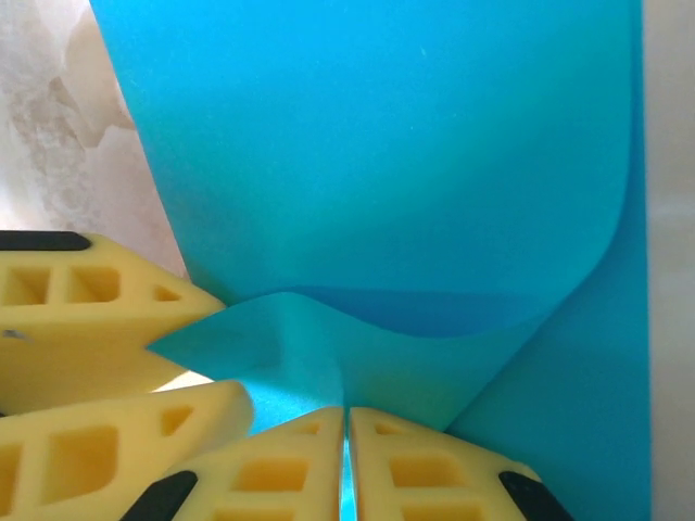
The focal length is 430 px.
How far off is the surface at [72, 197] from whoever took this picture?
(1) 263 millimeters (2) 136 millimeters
(2) 136 millimeters
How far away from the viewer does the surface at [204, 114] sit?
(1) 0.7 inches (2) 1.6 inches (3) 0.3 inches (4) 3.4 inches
(4) 3.4 inches
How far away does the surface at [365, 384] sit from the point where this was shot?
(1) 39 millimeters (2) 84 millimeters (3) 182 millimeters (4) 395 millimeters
(2) 84 millimeters
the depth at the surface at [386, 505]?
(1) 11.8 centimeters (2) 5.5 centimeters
(2) 5.5 centimeters
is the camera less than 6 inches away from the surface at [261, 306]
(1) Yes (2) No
(1) Yes
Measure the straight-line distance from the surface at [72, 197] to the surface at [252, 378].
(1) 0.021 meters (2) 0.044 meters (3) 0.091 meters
(3) 0.091 meters
